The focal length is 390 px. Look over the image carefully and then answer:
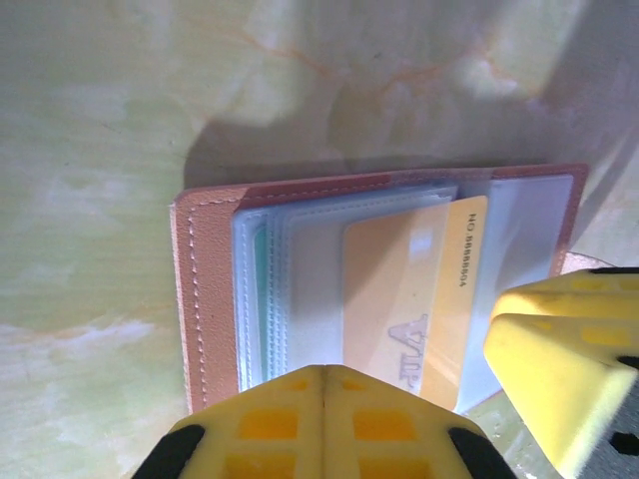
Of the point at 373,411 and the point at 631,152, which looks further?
the point at 631,152

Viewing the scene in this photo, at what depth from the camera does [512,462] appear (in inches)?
9.51

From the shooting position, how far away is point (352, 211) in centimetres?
9.9

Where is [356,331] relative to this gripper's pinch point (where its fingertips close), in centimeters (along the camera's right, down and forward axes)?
(1.0, -0.3, 1.6)

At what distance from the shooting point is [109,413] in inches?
3.59

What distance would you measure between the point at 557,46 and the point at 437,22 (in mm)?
60

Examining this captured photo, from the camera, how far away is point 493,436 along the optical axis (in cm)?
21.3

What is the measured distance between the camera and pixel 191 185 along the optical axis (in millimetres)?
85

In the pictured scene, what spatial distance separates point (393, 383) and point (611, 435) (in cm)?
5.7

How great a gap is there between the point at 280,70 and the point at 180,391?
0.269 ft

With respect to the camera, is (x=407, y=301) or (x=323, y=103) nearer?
(x=323, y=103)

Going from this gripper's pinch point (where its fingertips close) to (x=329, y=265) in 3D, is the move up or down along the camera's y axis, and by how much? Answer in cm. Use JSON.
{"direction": "up", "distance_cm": 2.3}

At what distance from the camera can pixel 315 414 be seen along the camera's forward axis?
0.223 feet

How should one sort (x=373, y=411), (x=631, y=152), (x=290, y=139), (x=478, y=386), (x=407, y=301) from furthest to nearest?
(x=631, y=152)
(x=478, y=386)
(x=407, y=301)
(x=290, y=139)
(x=373, y=411)

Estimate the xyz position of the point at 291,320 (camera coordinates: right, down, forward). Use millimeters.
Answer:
(-7, 21, 99)

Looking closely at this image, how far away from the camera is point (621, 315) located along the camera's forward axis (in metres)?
0.116

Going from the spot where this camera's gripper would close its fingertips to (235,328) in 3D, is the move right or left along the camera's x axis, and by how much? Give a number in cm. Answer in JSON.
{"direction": "left", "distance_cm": 2.2}

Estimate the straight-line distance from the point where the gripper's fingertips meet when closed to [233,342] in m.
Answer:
0.023

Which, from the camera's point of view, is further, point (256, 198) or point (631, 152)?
point (631, 152)

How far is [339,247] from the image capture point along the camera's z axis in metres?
0.100

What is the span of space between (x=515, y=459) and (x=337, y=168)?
0.789ft

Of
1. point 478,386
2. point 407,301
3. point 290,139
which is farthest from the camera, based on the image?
point 478,386

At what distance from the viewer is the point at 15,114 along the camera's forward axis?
6.6 centimetres

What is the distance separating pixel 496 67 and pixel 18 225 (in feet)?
0.439

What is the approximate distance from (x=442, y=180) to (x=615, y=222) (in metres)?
0.150

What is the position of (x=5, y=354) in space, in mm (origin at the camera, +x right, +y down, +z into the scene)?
(-61, 23, 76)

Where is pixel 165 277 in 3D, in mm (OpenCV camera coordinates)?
(-35, 9, 88)
